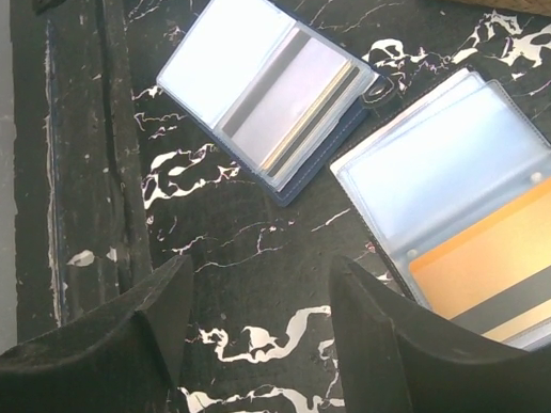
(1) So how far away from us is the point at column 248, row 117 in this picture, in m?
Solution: Around 0.311 meters.
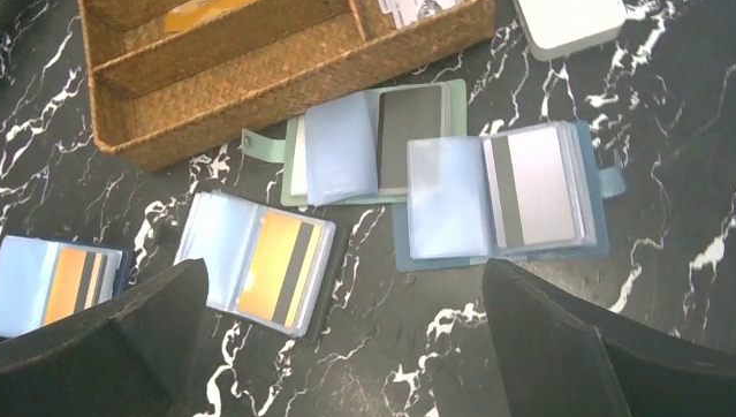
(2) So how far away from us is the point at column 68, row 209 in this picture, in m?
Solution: Around 0.497 meters.
